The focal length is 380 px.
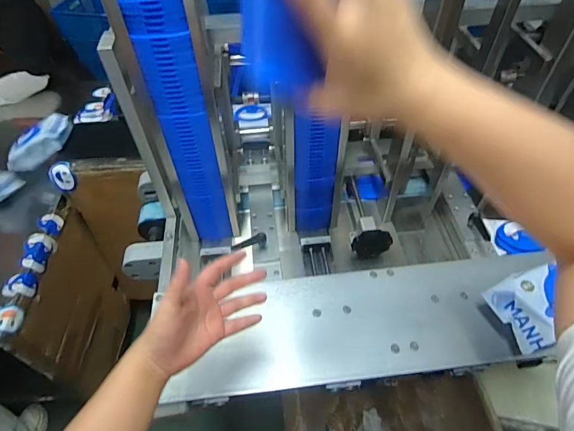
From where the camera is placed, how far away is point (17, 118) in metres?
1.50

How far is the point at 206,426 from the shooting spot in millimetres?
1314

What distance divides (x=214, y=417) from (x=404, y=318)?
0.99 meters

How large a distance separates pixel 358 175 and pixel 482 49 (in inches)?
14.56

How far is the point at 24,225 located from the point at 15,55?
0.72m

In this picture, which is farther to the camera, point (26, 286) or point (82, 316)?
point (82, 316)

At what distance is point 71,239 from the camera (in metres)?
1.13

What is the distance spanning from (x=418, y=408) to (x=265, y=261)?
0.99 metres

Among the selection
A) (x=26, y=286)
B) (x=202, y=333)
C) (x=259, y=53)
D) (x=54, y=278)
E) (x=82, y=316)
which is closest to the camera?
(x=259, y=53)

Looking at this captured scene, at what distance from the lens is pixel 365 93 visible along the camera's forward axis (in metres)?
0.28

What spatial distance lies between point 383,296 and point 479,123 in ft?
1.34

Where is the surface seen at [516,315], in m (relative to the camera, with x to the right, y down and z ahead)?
(0.331, 0.144, 0.554)

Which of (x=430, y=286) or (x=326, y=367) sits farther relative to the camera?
(x=430, y=286)

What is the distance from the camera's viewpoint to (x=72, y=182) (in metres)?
1.07

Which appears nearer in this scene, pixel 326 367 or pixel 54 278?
pixel 326 367

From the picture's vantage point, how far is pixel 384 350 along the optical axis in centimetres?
58.2

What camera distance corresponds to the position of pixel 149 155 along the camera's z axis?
64.6cm

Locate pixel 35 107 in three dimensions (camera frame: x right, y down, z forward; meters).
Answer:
(-0.996, -0.428, 1.522)

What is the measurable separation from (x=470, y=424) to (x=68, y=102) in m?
1.90

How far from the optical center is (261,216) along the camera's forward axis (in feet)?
2.48

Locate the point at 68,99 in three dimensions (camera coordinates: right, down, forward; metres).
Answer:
(-0.900, -0.479, 1.581)

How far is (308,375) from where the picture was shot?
571mm

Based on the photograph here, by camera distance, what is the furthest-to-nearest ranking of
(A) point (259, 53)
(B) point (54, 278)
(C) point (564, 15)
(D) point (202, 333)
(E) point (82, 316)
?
(E) point (82, 316)
(B) point (54, 278)
(C) point (564, 15)
(D) point (202, 333)
(A) point (259, 53)
